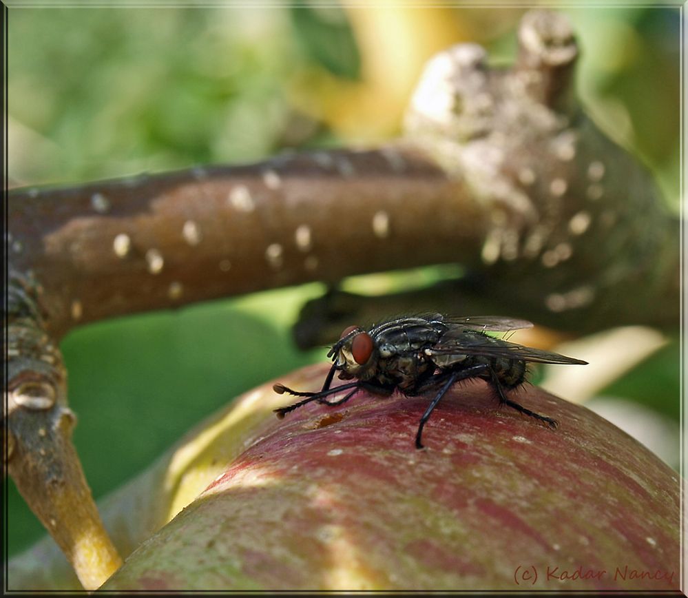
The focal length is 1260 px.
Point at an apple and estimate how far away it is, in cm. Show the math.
Position in the image: (419, 501)
Endpoints: (130, 554), (675, 492)
Size in pixels = √((675 - 130)² + (554 - 492)²) = 549 px
Real size ≈ 2.9 cm
Distance = focal length × real size / size in pixels = 1260 × 2.9 / 549 = 6.7 cm
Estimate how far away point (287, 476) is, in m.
0.068
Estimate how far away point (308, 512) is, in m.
0.065
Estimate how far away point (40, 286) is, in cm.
9.4
